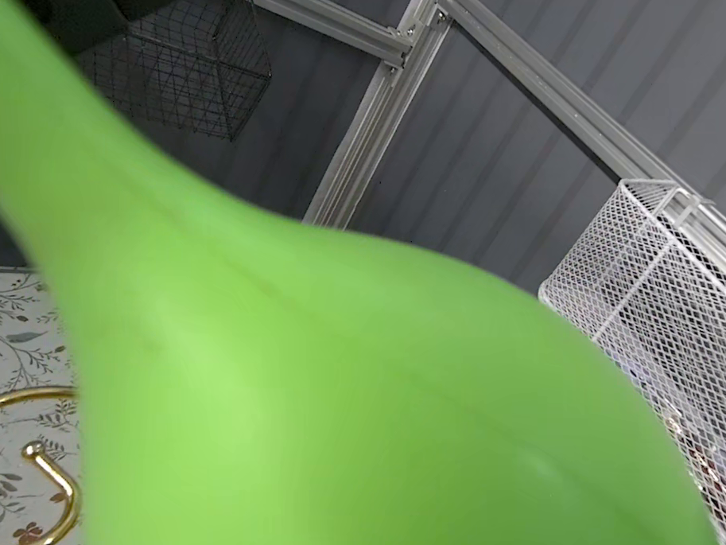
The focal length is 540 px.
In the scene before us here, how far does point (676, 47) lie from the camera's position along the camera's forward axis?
16.79 inches

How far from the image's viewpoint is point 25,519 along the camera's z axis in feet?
1.72

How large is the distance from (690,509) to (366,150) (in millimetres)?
757

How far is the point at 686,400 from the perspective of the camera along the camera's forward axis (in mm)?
321

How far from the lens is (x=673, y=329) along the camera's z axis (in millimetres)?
313

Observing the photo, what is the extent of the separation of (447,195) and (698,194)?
0.33 meters

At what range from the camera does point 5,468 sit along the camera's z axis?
54.5 cm

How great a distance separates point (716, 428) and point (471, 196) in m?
0.39

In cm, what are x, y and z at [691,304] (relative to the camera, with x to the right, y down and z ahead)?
(20.2, 2.0, 29.8)

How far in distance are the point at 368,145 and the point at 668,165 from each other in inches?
17.92

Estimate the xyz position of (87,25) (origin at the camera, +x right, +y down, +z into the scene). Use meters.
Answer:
(-0.058, -0.051, 0.129)

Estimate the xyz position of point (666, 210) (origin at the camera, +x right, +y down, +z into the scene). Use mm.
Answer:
(255, -48, 405)

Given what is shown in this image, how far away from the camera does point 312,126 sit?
76.7cm

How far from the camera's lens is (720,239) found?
377 mm

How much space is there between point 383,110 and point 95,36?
2.162ft

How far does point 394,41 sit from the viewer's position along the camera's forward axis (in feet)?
2.27

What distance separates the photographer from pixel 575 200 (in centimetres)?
51.6

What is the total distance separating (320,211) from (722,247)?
23.57 inches
